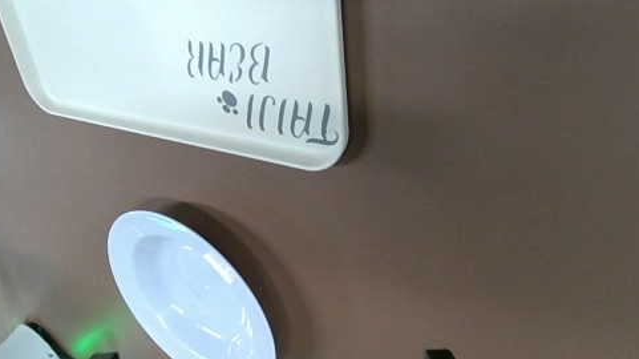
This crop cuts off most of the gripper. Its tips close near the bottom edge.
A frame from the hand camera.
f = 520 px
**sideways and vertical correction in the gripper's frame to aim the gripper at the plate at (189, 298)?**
The gripper should go 114 mm to the left and 121 mm down.

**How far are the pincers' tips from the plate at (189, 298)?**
It's 411 mm.

